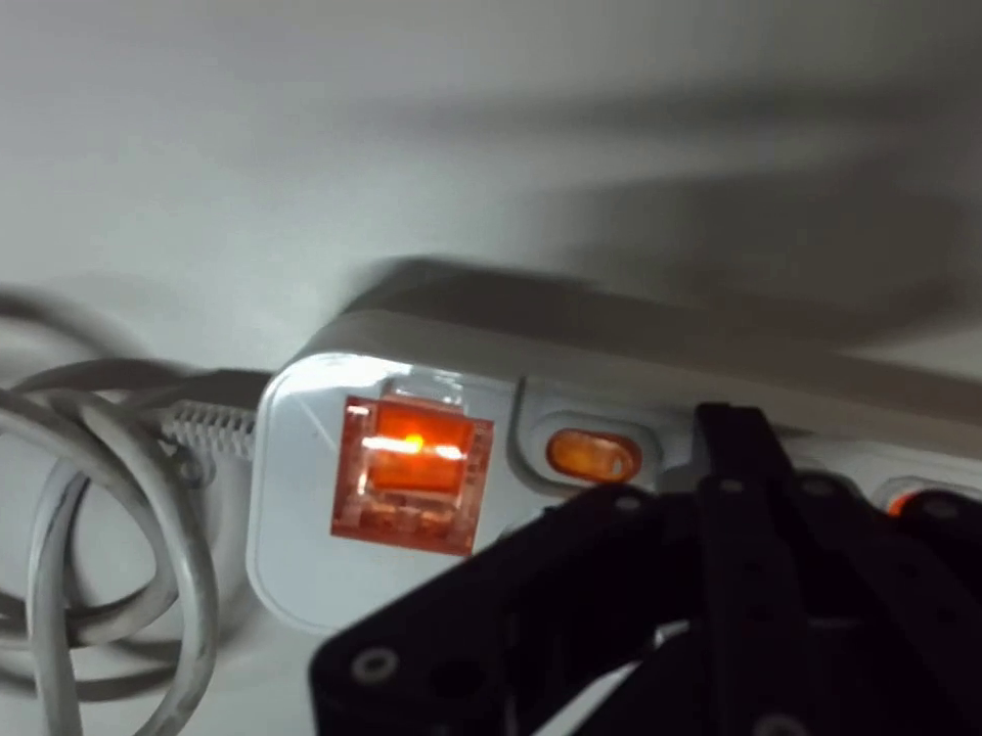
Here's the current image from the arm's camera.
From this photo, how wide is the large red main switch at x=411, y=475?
About 3.3 cm.

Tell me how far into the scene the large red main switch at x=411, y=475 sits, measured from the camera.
About 17.2 cm.

